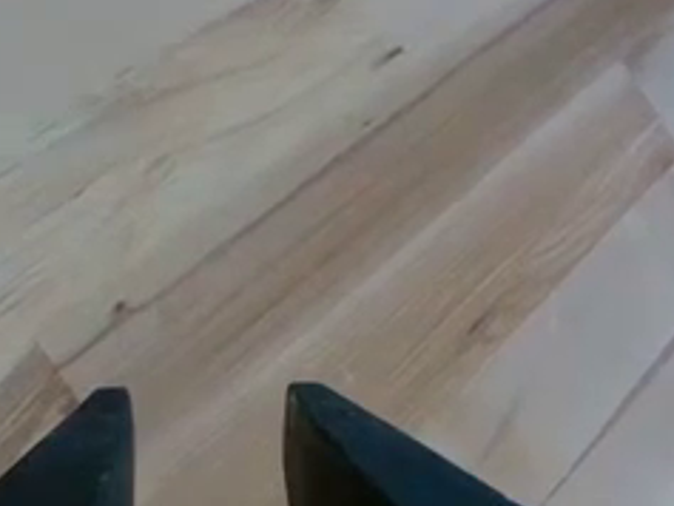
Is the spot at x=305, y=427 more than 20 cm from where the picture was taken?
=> No.
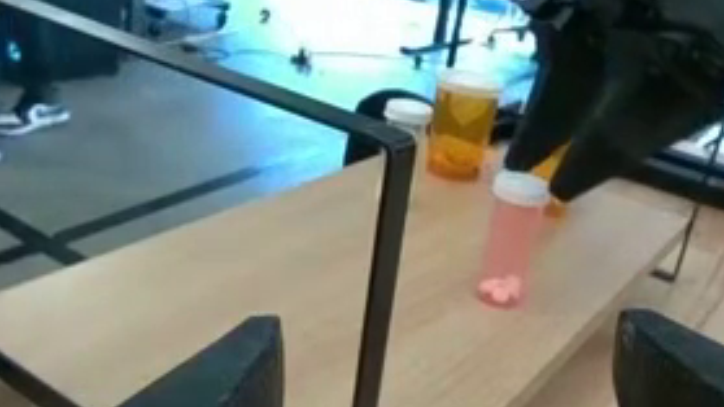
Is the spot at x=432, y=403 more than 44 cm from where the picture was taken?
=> No.
